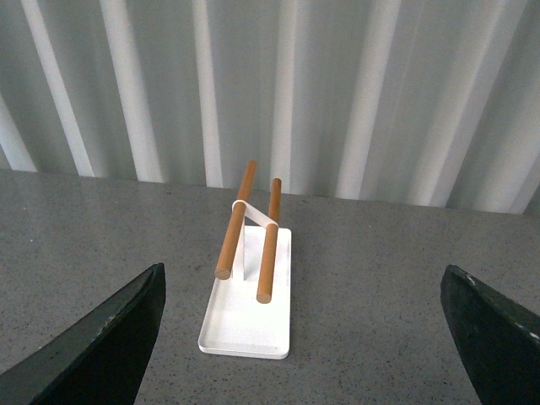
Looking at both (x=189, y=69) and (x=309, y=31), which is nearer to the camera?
(x=309, y=31)

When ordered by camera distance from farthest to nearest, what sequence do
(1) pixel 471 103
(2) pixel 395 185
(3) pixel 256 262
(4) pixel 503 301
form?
(2) pixel 395 185, (1) pixel 471 103, (3) pixel 256 262, (4) pixel 503 301

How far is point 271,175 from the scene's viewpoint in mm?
719

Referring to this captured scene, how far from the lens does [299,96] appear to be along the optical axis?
1.964 ft

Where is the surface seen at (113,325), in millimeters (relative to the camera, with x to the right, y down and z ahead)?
(-34, 25, 72)

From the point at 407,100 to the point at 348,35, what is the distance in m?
0.16

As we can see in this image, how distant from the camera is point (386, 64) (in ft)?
1.82

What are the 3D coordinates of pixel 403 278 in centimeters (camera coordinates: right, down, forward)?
(20.5, 10.8, 51.4)

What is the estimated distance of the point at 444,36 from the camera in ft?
1.81

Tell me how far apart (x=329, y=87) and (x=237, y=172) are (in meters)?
0.26

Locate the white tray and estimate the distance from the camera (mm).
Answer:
[249, 316], 434 mm

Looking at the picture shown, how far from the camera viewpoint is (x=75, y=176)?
0.75 m

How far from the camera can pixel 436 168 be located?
658 mm

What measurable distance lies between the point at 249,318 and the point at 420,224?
15.77 inches

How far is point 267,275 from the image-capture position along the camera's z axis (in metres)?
0.35

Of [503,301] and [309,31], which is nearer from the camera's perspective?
[503,301]

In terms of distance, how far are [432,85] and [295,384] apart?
0.54 metres

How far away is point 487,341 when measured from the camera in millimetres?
81
